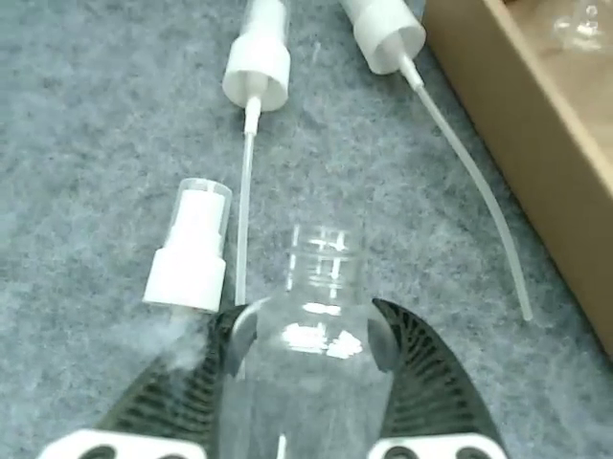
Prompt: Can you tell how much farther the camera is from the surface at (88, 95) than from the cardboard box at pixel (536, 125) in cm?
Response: around 3.3cm

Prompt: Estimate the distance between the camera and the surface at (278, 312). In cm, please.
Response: around 11.7cm

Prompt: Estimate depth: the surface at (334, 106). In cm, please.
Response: around 16.8cm

